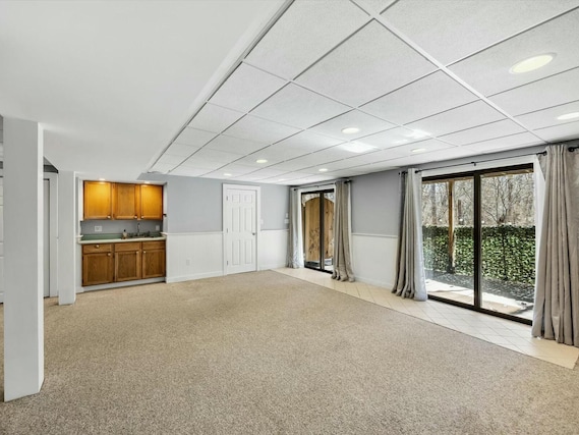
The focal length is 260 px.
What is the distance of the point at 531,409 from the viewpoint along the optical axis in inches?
79.7

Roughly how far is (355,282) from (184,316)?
3574mm

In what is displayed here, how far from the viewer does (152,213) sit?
566 cm

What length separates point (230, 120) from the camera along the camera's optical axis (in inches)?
94.9

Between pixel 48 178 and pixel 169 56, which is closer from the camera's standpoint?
pixel 169 56

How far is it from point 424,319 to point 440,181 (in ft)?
7.47

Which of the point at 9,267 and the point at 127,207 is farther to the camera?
the point at 127,207

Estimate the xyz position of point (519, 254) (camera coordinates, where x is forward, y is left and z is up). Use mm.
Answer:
(3784, -3152, -504)

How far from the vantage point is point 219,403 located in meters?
1.95

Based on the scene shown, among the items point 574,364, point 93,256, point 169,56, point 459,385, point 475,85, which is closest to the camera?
point 169,56

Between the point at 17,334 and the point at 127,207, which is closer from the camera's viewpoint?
the point at 17,334

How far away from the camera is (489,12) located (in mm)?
1218

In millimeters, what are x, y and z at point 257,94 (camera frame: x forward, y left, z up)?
(1910, 238, 905)

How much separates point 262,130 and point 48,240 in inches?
174

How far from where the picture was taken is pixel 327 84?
181 cm

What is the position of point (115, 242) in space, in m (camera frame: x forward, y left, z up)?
(4.93, 3.41, -0.50)

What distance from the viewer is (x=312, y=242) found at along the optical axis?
24.2 ft

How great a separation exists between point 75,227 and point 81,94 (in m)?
4.08

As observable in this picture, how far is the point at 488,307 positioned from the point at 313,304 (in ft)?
8.40

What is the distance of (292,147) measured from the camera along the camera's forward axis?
11.0ft

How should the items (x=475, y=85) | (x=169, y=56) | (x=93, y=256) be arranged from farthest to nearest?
(x=93, y=256) → (x=475, y=85) → (x=169, y=56)

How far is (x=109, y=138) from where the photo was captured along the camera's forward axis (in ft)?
8.04

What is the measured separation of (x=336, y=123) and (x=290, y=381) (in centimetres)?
237
